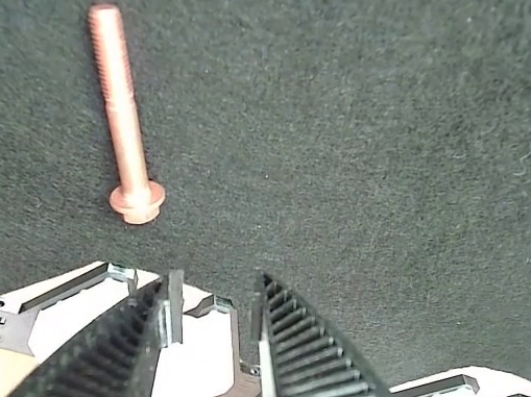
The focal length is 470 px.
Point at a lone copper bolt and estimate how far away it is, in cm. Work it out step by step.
Location: (126, 116)
Edges: (115, 6), (139, 224)
Size in the image = √((139 - 115)² + (224 - 6)²) = 219 px
Physical size ≈ 7.5 cm
Depth = focal length × physical size / size in the image = 470 × 7.5 / 219 = 16.1 cm
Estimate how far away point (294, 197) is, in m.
0.18
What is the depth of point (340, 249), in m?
0.20
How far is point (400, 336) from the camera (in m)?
0.23
